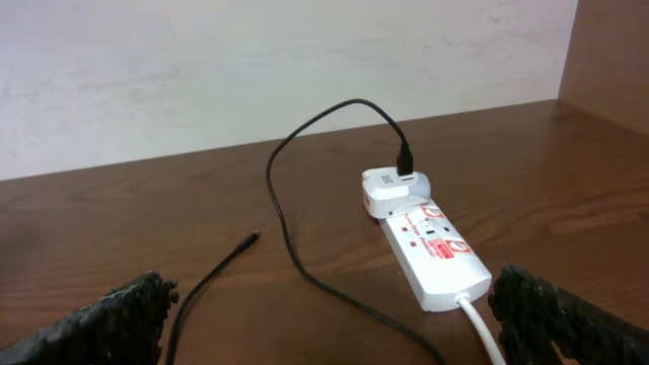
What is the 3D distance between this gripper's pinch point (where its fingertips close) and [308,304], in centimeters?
21.8

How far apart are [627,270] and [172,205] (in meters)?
0.520

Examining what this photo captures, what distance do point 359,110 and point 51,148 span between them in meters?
0.551

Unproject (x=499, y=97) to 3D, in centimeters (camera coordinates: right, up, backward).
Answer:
(35.2, 16.5, -64.8)

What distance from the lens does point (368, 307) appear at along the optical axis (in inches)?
11.31

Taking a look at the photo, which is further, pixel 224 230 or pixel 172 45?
pixel 172 45

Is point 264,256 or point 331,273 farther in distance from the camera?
point 264,256

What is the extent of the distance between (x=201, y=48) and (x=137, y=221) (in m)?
0.284

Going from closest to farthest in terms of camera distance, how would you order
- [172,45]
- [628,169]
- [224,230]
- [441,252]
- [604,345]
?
[604,345] < [441,252] < [224,230] < [628,169] < [172,45]

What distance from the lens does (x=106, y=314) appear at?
73 millimetres

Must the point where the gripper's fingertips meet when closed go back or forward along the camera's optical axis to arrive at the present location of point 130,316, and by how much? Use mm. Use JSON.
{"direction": "back", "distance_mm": 17}

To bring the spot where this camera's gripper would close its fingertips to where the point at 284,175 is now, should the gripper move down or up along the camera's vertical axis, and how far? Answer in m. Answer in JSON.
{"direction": "up", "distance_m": 0.042}

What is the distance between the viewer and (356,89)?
595mm

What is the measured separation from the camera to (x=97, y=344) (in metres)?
0.067

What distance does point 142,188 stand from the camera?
1.698 feet

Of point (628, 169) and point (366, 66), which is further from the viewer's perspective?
point (366, 66)

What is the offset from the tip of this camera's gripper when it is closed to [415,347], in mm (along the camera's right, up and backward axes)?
(73, -94, -159)

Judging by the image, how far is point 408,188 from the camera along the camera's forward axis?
34.9 centimetres

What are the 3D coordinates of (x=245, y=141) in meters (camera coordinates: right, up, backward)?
(-0.141, 0.073, -0.614)

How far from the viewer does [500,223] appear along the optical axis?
367 mm

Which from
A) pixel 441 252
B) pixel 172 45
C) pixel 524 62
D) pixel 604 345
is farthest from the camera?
pixel 524 62

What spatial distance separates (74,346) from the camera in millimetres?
63

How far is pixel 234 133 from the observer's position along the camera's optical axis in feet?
1.977

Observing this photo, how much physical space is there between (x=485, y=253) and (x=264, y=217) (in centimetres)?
25.5

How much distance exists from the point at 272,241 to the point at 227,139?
0.969 ft

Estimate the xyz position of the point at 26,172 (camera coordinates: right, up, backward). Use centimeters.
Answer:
(-53.0, 1.4, -58.6)

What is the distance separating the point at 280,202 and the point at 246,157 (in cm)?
16.2
